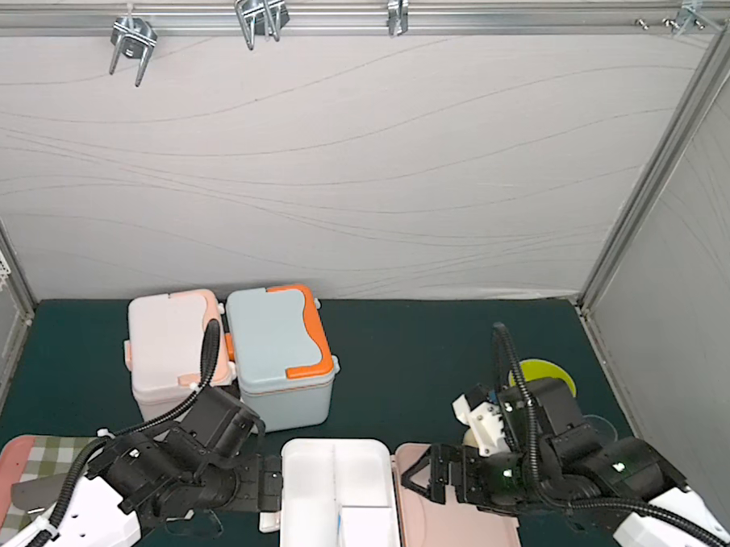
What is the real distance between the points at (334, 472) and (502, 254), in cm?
61.2
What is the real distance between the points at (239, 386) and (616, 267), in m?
0.799
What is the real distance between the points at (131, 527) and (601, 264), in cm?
107.8
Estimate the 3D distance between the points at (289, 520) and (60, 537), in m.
0.394
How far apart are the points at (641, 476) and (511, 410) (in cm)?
12.6
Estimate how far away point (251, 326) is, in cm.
99.5
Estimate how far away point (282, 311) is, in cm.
101.8
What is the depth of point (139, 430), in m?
0.581
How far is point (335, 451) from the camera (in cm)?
88.8
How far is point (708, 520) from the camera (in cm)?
49.4
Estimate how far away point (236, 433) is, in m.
0.591
